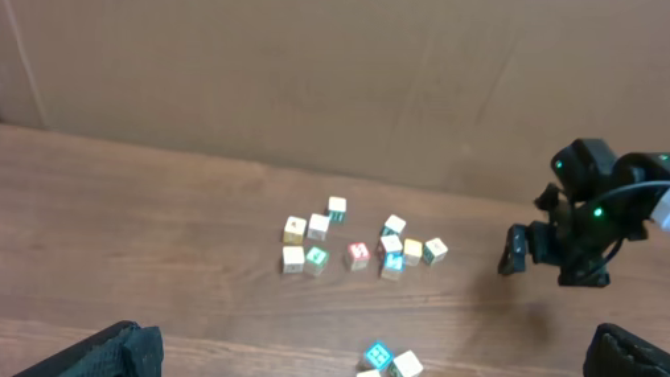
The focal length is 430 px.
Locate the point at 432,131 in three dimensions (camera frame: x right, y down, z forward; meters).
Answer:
(0.185, -0.107, 0.804)

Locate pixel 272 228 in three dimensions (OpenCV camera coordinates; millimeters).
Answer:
(-105, 68, 740)

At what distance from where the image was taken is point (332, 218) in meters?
0.774

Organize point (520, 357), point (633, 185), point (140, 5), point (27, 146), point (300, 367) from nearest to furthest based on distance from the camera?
point (633, 185)
point (300, 367)
point (520, 357)
point (140, 5)
point (27, 146)

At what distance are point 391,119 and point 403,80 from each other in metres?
0.082

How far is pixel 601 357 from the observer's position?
0.260 ft

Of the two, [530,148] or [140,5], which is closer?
[140,5]

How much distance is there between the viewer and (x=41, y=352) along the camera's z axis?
53.3 centimetres

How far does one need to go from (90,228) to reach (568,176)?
695mm

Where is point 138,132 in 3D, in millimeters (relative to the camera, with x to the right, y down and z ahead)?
(-380, -107, 850)

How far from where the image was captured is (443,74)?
724mm

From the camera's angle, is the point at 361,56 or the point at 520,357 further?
the point at 361,56

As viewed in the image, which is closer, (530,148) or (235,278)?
(235,278)

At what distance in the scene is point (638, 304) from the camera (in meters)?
0.759

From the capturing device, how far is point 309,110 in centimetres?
79.0

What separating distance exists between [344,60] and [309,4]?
0.339 ft

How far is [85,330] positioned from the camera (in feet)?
1.843

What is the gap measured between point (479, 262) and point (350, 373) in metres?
0.327

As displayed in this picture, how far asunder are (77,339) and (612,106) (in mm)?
914

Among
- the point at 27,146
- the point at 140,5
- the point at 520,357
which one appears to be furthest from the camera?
the point at 27,146

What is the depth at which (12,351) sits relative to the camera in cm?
52.9

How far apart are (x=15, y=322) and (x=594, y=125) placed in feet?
3.138

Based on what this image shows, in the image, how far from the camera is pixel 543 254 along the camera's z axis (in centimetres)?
56.9
